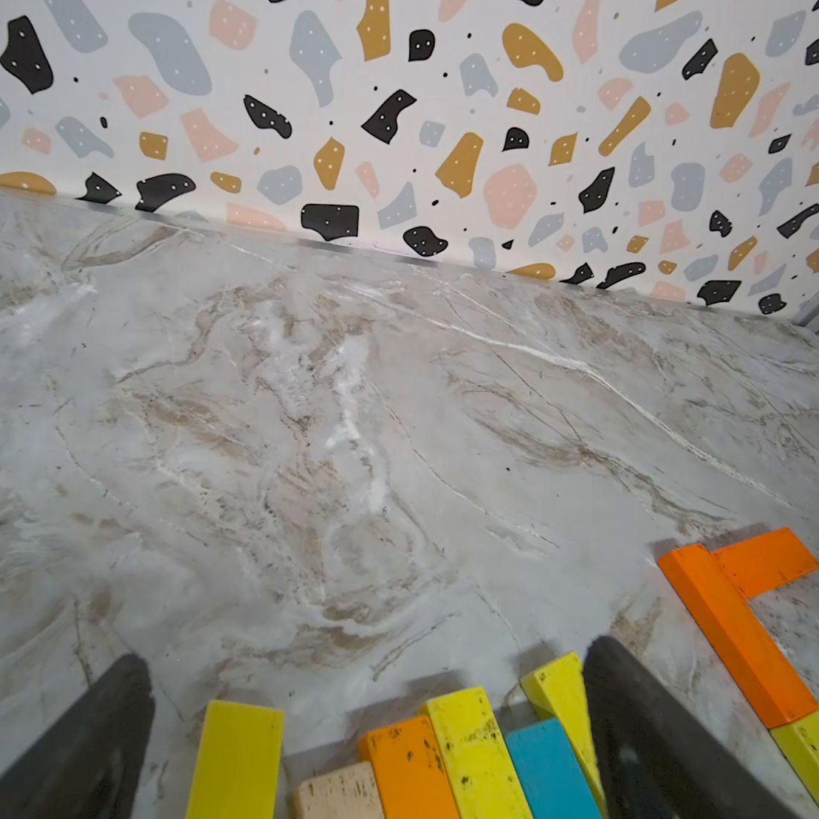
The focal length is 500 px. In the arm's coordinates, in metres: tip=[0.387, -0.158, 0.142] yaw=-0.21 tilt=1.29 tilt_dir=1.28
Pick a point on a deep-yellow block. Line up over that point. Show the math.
Deep-yellow block: at (241, 737)
Spot straight below the gripper: (259, 799)
Offset right in the picture ≈ -0.009 m
Offset up in the picture ≈ 0.017 m
Picture right, in the arm's axes = (cos(yaw), sin(yaw)) = (cos(-0.21), sin(-0.21)) = (0.978, -0.208)
Picture up, in the arm's axes = (-sin(yaw), cos(yaw)) = (0.208, 0.978)
Move = offset right * picture right + offset up * picture up = -0.009 * (0.978, -0.208) + 0.017 * (0.208, 0.978) = (-0.005, 0.018) m
New position = tip + move = (0.387, -0.158) + (-0.005, 0.018) = (0.382, -0.140) m
Length of the move = sqrt((-0.005)^2 + 0.018^2) = 0.019 m
Lined up before the move (within 0.02 m)? 0.019 < 0.02, so yes
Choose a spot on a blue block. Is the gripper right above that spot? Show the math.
Blue block: at (542, 752)
Spot straight below the gripper: (259, 799)
Offset right in the picture ≈ 0.117 m
Offset up in the picture ≈ 0.019 m
Picture right, in the arm's axes = (cos(yaw), sin(yaw)) = (cos(-0.21), sin(-0.21)) = (0.978, -0.208)
Picture up, in the arm's axes = (-sin(yaw), cos(yaw)) = (0.208, 0.978)
Move = offset right * picture right + offset up * picture up = 0.117 * (0.978, -0.208) + 0.019 * (0.208, 0.978) = (0.118, -0.006) m
New position = tip + move = (0.387, -0.158) + (0.118, -0.006) = (0.505, -0.164) m
Length of the move = sqrt(0.118^2 + (-0.006)^2) = 0.118 m
Lined up (within 0.02 m)? 0.118 >= 0.02, so no
